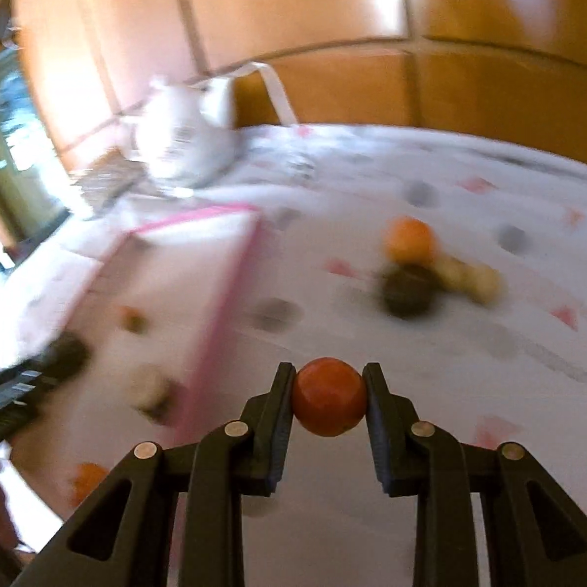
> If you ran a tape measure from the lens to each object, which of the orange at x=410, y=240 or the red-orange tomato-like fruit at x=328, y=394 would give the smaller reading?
the red-orange tomato-like fruit
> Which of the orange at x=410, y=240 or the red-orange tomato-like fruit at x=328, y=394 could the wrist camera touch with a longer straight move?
the orange
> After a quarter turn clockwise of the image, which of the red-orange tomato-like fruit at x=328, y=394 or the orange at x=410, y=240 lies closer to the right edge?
the orange
